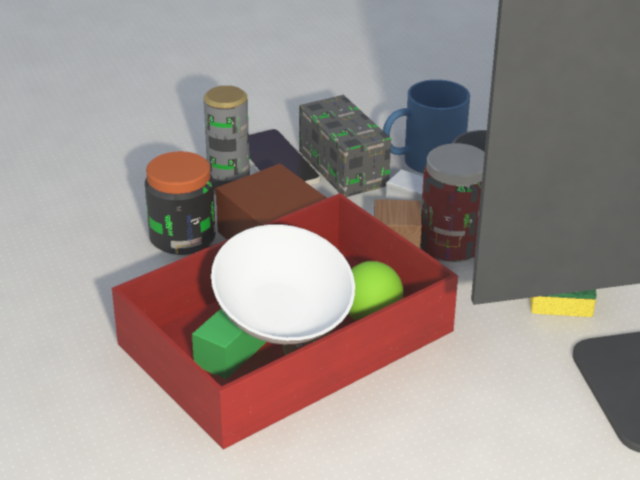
Give me the range from the camera to the mug at (430, 120). Tell me briefly. Answer: Looks like 160 cm.
How do pixel (611, 402) and pixel (248, 169) compare, which is closer to the camera? Answer in a sentence. Answer: Pixel (611, 402) is closer to the camera.
Estimate depth: the jar at (180, 202). Tell me briefly. Answer: Around 145 cm.
If I drew a straight line from the jar at (180, 202) to the bowl at (282, 284), how long would it be? Tell me briefly. Answer: Estimated: 18 cm.
Depth-wise, the can at (227, 134) or pixel (523, 258): which comes first? Answer in a sentence. Answer: The closer one is pixel (523, 258).
what depth is the bowl at (282, 284) at
Answer in a sentence. Answer: I'd say 135 cm.
